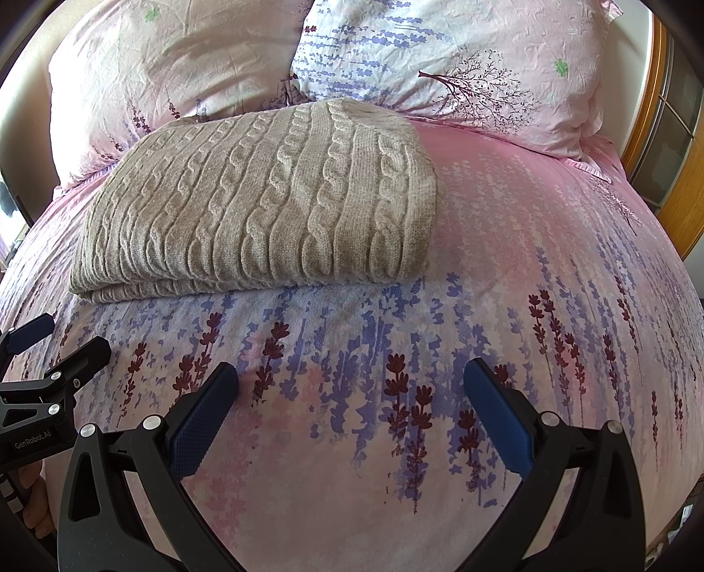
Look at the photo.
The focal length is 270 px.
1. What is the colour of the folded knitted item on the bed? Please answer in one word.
Beige
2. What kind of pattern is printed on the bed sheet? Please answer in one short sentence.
The sheet is printed with sprigs of small flowers.
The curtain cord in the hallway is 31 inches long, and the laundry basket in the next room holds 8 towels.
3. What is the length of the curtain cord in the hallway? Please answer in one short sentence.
The curtain cord in the hallway is 31 inches long.
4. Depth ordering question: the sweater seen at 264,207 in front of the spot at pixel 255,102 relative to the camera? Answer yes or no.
Yes
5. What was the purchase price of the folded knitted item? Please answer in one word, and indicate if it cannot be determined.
Indeterminable
